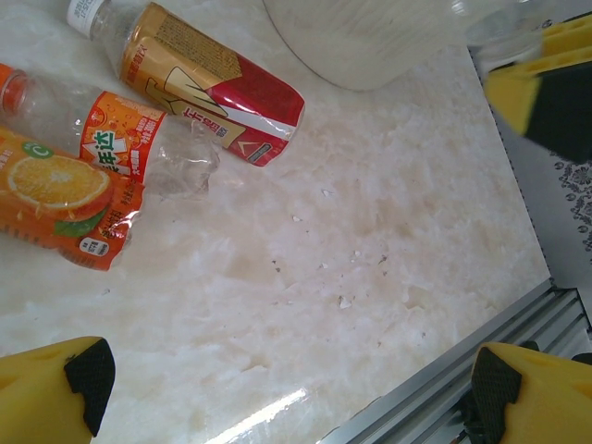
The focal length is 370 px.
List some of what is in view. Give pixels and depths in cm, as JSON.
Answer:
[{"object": "red-and-gold bottle", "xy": [212, 84], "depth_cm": 26.9}, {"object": "orange-labelled bottles", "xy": [66, 193], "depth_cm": 20.1}]

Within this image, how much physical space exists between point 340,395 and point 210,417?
0.126m

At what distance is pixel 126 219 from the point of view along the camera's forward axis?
21.6 centimetres

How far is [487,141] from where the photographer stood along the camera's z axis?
2.004 feet

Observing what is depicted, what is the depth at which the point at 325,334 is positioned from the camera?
343 mm

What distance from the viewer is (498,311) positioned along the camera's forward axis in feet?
1.665

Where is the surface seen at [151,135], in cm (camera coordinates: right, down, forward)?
(-9.0, -5.8, 23.6)

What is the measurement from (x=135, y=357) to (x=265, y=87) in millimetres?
224

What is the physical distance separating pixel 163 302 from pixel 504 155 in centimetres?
61.9

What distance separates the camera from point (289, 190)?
36.2cm

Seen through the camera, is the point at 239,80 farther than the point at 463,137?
No

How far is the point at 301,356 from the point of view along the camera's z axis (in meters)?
0.324

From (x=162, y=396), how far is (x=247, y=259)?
12.3cm

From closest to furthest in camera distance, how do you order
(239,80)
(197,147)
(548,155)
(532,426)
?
(532,426) < (197,147) < (239,80) < (548,155)

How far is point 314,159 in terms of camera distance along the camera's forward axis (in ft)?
1.279

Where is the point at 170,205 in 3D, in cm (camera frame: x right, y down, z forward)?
(-9.6, -1.5, 29.3)

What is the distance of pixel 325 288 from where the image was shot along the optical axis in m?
0.356

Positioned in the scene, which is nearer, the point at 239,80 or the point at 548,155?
the point at 239,80
